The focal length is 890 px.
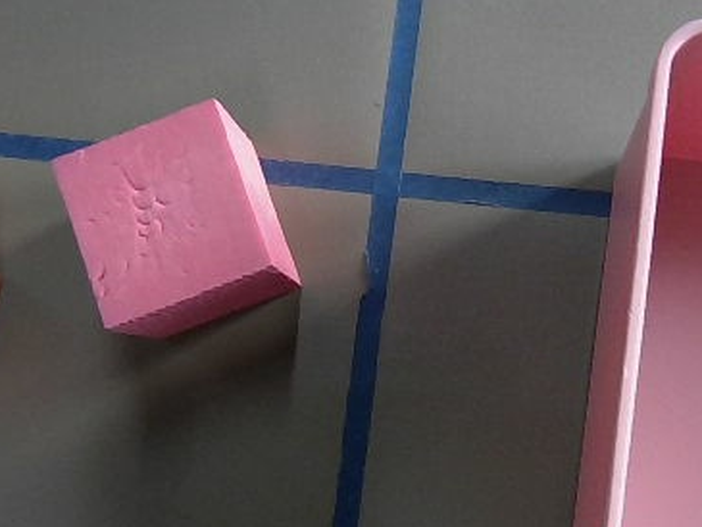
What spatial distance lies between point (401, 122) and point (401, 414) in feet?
0.379

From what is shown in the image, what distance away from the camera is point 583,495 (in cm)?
30.4

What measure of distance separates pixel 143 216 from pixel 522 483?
0.170 meters

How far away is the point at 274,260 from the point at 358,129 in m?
0.082

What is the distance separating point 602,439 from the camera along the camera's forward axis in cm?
26.3

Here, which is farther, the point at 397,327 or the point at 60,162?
the point at 397,327

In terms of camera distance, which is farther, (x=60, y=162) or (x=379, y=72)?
(x=379, y=72)

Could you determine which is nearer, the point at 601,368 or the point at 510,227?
the point at 601,368

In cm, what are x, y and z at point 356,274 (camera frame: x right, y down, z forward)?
(0.2, 0.4, 35.0)

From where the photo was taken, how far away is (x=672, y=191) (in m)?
0.340

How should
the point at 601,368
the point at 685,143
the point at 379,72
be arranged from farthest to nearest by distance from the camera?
the point at 379,72, the point at 685,143, the point at 601,368

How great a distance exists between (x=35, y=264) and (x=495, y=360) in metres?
0.188

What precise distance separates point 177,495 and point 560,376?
0.509 feet

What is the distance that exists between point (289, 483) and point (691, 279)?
0.173m

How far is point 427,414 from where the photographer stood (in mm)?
339

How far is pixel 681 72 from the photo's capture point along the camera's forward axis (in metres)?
0.270

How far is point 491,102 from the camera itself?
354 mm

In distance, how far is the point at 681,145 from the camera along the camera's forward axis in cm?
32.8

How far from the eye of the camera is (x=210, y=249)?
297mm

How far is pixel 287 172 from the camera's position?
14.11 inches

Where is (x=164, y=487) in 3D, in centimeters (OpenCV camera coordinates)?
(-7.3, 8.7, 34.6)

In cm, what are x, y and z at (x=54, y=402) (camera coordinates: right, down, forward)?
(-11.7, 5.5, 35.5)

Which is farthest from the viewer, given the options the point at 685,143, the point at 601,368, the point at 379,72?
the point at 379,72
